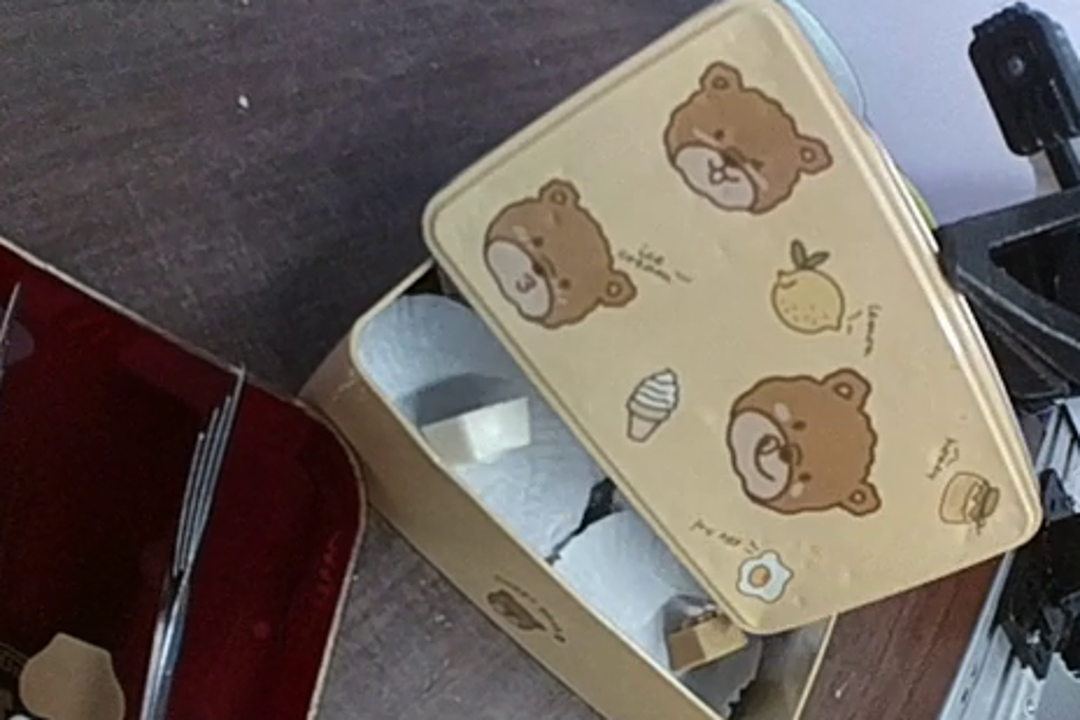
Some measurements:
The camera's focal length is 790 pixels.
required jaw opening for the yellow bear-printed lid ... 11cm
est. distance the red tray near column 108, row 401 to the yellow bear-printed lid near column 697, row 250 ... 17cm
